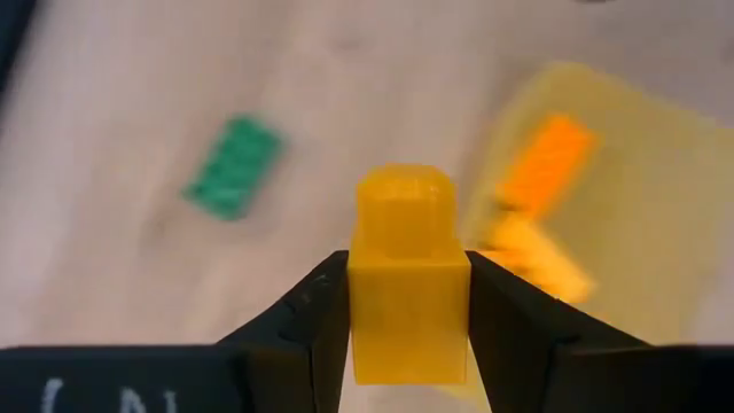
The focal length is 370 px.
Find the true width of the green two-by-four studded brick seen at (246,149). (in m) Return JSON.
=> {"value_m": 0.034}
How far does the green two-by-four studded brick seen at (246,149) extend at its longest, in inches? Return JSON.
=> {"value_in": 2.4}
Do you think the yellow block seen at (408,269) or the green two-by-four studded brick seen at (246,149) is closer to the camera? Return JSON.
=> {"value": "yellow block"}
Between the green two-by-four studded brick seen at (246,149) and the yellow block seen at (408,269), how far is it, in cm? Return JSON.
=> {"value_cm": 16.6}
